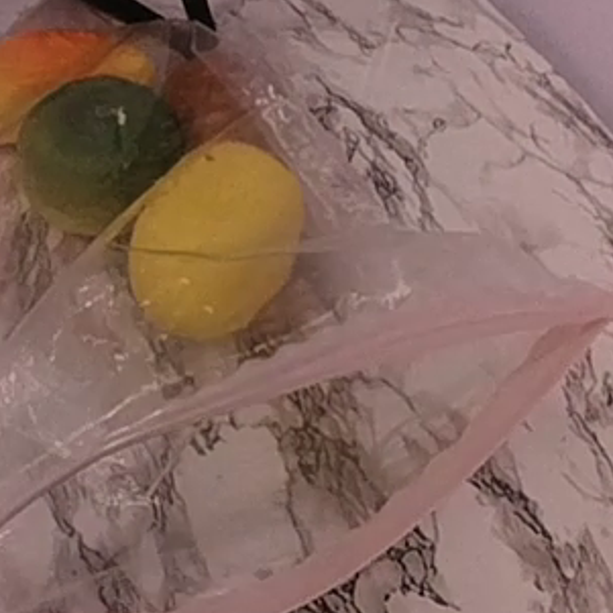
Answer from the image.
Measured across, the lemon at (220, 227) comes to 7.6cm.
